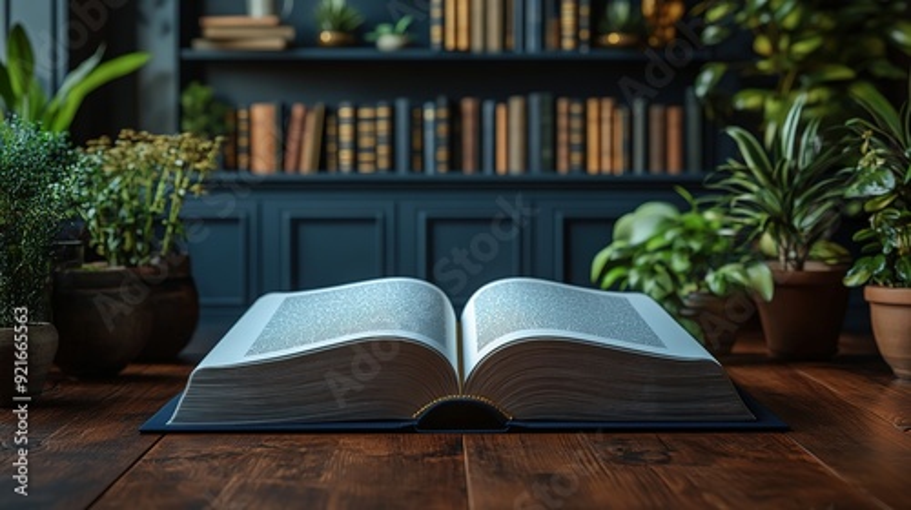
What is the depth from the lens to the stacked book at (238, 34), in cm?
429.7
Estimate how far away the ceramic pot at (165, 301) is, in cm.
154.1
